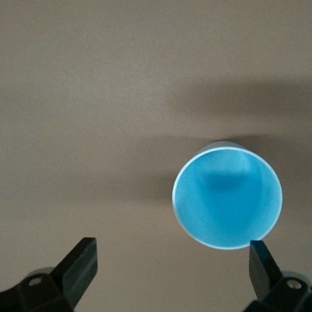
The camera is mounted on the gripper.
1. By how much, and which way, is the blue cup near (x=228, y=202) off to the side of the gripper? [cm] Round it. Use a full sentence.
The sideways correction needed to align the end effector with the blue cup near (x=228, y=202) is 5 centimeters to the right.
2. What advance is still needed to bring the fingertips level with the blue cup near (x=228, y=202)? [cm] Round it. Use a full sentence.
Measured along the approach axis, the fingertips are short of the blue cup near (x=228, y=202) by 9 centimeters.
